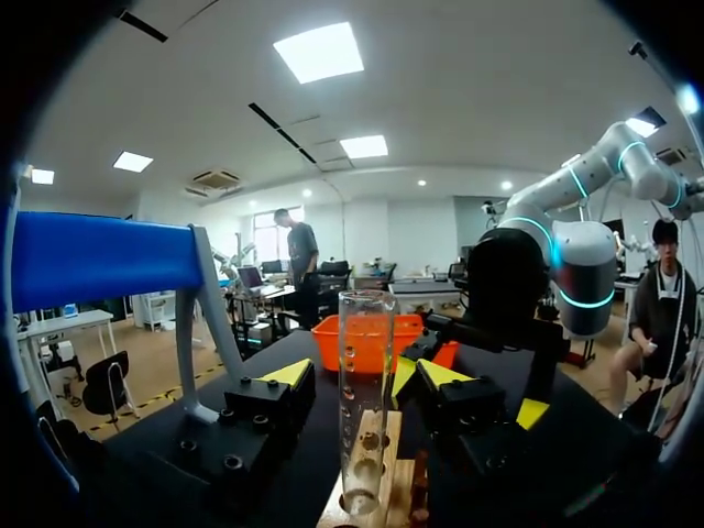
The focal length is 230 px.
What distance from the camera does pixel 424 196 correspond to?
5.042m

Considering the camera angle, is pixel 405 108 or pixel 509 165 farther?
pixel 509 165

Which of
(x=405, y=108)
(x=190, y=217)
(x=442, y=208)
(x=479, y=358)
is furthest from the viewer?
(x=442, y=208)

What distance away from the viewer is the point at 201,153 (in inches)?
91.12

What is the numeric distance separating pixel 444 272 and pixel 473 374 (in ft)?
16.026

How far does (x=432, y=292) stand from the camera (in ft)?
5.808

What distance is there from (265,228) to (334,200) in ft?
6.329

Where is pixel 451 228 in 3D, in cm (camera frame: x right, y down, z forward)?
(199.7, -107.6, 498.1)

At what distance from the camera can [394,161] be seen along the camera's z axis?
3.456 metres

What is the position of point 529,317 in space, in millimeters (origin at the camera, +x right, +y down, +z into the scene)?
(146, 37, 166)

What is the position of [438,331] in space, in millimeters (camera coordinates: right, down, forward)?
(68, 51, 202)

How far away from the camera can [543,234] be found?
0.242 m

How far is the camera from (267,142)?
2500mm

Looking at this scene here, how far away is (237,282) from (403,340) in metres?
2.563

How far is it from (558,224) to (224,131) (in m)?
3.075

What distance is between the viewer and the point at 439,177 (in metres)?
3.890

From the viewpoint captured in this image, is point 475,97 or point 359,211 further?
point 359,211

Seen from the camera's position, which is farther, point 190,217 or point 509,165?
point 190,217

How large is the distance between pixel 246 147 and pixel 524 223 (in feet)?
10.935

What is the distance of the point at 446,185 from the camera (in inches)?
168.53

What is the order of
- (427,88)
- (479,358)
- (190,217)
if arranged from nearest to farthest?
(479,358)
(427,88)
(190,217)

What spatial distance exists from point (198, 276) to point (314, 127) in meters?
2.791

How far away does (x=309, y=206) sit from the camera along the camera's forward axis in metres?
5.399
